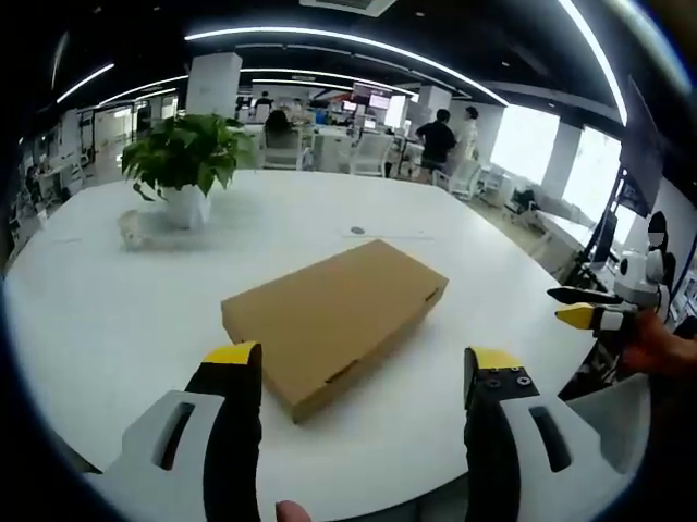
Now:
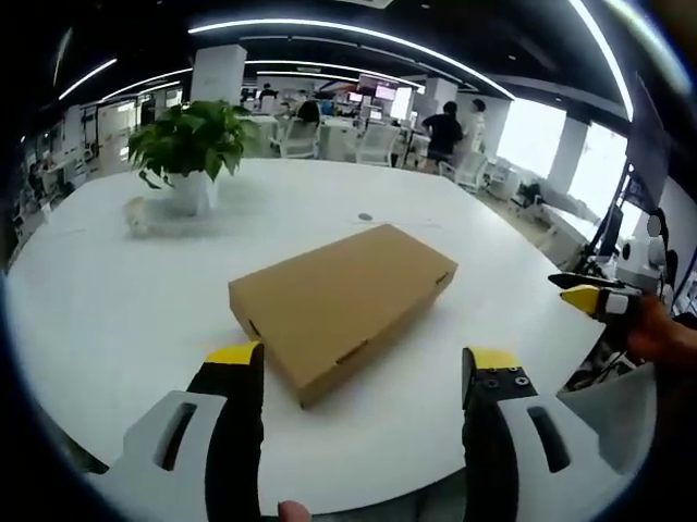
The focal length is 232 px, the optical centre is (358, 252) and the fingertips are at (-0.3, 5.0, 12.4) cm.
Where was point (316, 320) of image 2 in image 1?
[307, 339]
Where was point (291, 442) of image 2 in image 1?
[285, 454]
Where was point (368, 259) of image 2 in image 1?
[358, 277]
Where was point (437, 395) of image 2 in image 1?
[430, 407]
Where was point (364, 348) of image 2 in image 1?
[353, 367]
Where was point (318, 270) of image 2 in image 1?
[309, 288]
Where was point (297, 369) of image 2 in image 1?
[288, 387]
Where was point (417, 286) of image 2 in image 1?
[407, 303]
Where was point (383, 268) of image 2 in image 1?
[373, 286]
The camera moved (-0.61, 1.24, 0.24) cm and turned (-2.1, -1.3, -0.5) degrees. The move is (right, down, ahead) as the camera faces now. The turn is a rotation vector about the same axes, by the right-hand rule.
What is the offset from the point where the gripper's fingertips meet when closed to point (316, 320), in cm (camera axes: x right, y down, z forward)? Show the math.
Same point in image 1: (307, 339)
Lens distortion: small
Without the rotation = (307, 339) rotated by (2.1, 1.3, 0.5) degrees = (312, 329)
Parallax in y = 329 − 320 = 9 px, too small to triangulate
Estimated depth ≈ 22.2 cm
Right of the camera ≈ -4.2 cm
Down from the camera ≈ 6.8 cm
From the fingertips = (right, down, depth) − fingertips = (-4.2, 6.8, 22.2) − (-0.3, 5.0, 12.4) = (-3.9, 1.8, 9.8) cm
Is that point where the fingertips would close? no
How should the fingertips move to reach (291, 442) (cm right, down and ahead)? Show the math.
Same point in image 1: (285, 454)
Lens distortion: too large to triangulate
Estimated depth ≈ 18.0 cm
Right of the camera ≈ -7.3 cm
Down from the camera ≈ 20.6 cm
From the fingertips = (right, down, depth) − fingertips = (-7.3, 20.6, 18.0) − (-0.3, 5.0, 12.4) = (-7.0, 15.6, 5.6) cm
Is that point where the fingertips would close? no
